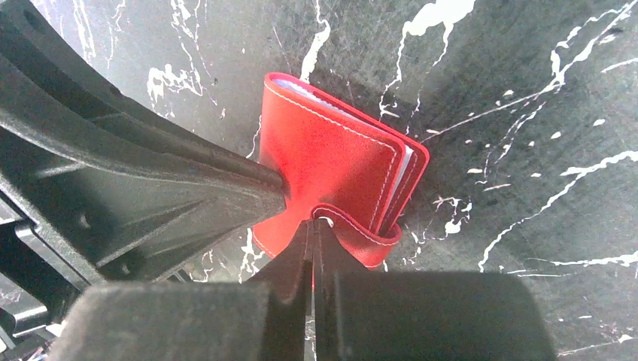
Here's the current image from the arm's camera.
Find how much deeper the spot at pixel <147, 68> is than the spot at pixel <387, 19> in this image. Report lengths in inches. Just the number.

4.1

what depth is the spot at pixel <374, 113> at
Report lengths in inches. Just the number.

5.3

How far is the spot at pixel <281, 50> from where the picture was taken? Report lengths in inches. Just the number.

5.8

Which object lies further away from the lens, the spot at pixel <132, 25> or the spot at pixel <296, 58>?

spot at pixel <132, 25>

